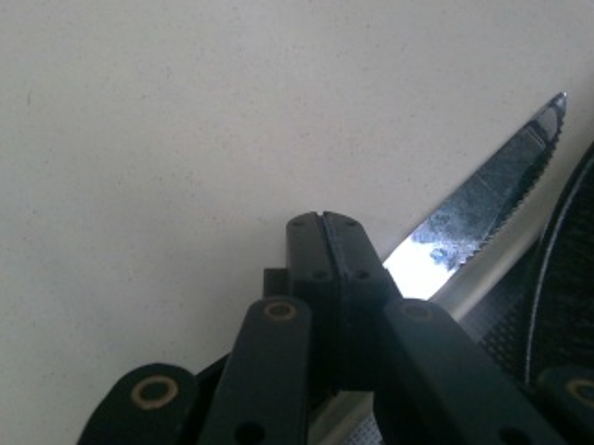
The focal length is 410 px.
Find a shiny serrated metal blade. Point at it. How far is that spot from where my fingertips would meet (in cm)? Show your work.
Where the fingertips would meet: at (315, 245), depth ≈ 11.2 cm
Shiny serrated metal blade: at (470, 216), depth ≈ 11.1 cm
Ahead = object depth − fingertip depth = 11.1 − 11.2 = -0.1 cm
Right of the fingertips ≈ 4.3 cm
Down from the fingertips ≈ -0.8 cm
Distance = √(ahead² + right² + down²) = √((-0.1)² + 4.3² + (-0.8)²) = 4.4 cm
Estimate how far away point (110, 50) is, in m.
0.132
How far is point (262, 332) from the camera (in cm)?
6.5
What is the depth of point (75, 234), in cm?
12.6
